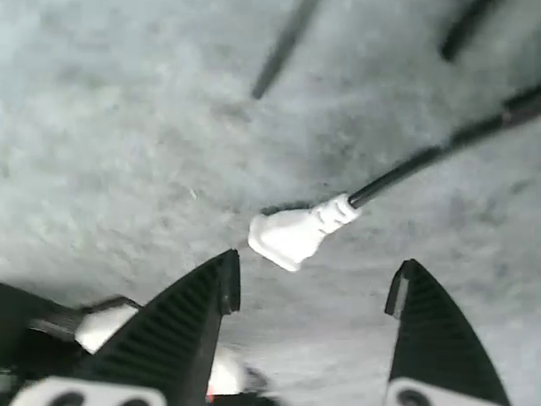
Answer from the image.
the spot at pixel (179, 297) depth from viewpoint	10.4 cm
closer one (the spot at pixel (488, 278), the spot at pixel (264, 346))	the spot at pixel (488, 278)
closer to camera (the spot at pixel (200, 377) vs the spot at pixel (54, 179))	the spot at pixel (200, 377)
the spot at pixel (249, 371) observed depth	27.5 cm
the spot at pixel (129, 274) camera depth	21.2 cm
3D dist the spot at pixel (249, 371) to the spot at pixel (179, 297)	19.4 cm
